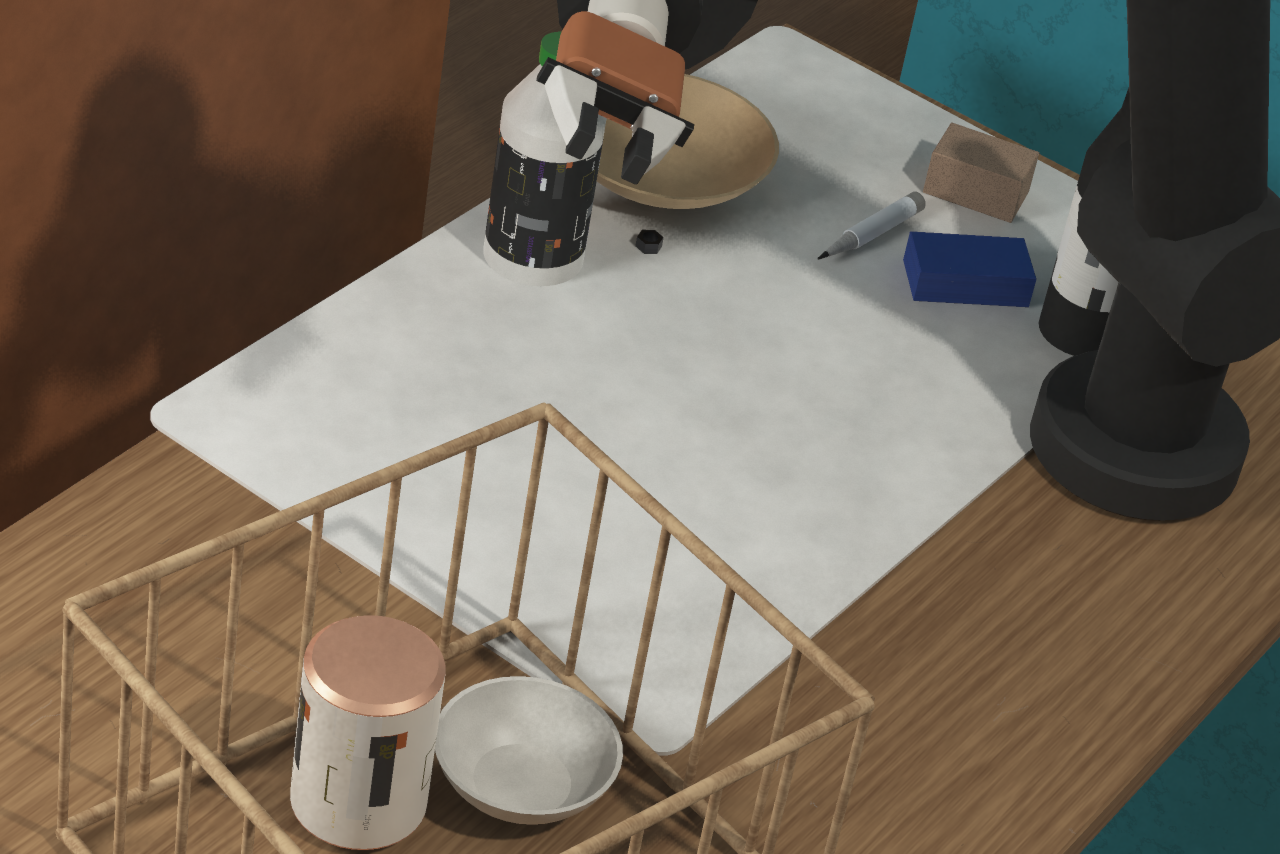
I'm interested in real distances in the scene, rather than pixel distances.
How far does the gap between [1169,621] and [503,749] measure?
438 mm

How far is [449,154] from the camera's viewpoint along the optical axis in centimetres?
371.6

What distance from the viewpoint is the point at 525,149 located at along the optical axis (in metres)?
2.017

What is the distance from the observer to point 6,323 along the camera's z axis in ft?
7.577

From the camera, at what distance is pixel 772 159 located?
2.174m

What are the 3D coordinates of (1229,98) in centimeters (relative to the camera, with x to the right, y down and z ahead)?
(33.5, -18.7, 178.8)

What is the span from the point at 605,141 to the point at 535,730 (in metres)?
0.588

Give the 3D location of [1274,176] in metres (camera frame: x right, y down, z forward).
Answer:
(0.497, -0.196, 2.465)

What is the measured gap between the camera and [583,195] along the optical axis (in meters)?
2.048

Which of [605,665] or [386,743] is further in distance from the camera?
[605,665]

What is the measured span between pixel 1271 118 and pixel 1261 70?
2.179 feet

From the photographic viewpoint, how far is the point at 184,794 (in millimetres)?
1518

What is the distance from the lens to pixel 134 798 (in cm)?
167.7

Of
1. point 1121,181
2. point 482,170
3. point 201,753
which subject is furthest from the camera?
point 482,170

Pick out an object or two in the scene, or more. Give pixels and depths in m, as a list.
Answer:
- bottle [539,188]: 2.032 m
- marker [877,224]: 2.168 m

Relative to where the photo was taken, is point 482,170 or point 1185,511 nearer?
point 1185,511

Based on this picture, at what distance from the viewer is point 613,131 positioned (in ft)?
7.282

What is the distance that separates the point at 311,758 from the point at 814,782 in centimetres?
29.8
